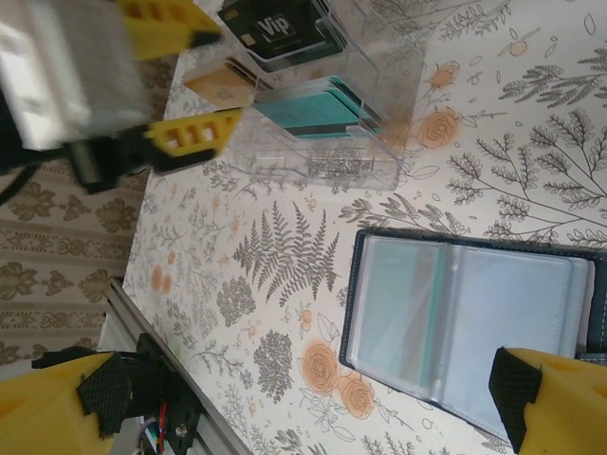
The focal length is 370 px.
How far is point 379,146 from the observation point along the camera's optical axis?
0.846ft

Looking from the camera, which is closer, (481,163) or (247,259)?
(481,163)

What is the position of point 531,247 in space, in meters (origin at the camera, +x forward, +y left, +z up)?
(0.201, -0.123, -0.011)

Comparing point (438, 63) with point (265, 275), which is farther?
point (265, 275)

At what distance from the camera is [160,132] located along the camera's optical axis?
19.2 centimetres

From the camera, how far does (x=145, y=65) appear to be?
2.217 feet

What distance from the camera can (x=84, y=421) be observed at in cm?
7.7

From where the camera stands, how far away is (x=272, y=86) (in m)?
0.297

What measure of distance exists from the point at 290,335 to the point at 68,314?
564 millimetres

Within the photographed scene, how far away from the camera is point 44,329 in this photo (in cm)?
66.7

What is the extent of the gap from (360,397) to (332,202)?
0.154 metres

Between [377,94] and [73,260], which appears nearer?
[377,94]

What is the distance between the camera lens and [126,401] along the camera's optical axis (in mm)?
94

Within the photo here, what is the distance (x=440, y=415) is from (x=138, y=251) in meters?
0.561

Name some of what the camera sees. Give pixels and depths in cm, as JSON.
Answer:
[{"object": "card holder", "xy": [465, 327], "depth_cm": 21.0}]

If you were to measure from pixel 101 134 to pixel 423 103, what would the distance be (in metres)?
0.209

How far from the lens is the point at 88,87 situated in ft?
0.406

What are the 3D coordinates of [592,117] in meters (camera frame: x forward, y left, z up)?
(0.190, -0.149, 0.057)
